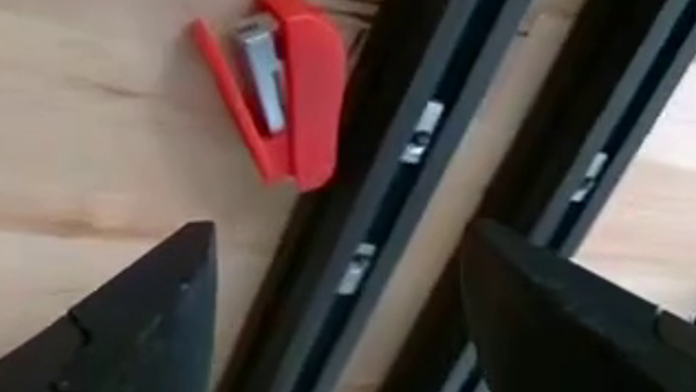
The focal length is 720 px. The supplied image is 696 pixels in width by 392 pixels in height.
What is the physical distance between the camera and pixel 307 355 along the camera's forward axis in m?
0.174

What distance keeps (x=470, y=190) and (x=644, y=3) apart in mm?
62

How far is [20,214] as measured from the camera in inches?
5.71

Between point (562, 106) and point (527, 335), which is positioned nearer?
point (527, 335)

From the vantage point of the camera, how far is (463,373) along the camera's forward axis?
216 mm

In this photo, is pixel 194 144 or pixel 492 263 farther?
pixel 194 144

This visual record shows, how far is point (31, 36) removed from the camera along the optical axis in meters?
0.124

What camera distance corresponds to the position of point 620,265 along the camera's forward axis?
244mm

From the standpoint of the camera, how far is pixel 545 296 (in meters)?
0.082

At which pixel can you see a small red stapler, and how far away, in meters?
(280, 91), 0.137 meters

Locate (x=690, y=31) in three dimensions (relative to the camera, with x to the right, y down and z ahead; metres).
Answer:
(0.079, -0.038, 0.169)

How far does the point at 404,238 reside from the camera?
16.6 centimetres

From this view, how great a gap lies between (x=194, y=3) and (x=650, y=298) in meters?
0.203

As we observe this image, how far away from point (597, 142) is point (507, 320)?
0.319 ft

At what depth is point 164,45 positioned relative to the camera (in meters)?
0.136

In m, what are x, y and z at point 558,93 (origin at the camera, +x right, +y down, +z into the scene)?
(0.052, -0.026, 0.181)

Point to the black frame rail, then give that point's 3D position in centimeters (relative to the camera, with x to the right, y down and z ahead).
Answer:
(448,148), at (2.1, -1.1, 15.6)

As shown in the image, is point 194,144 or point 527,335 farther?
point 194,144

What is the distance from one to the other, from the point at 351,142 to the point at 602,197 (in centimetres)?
7.3
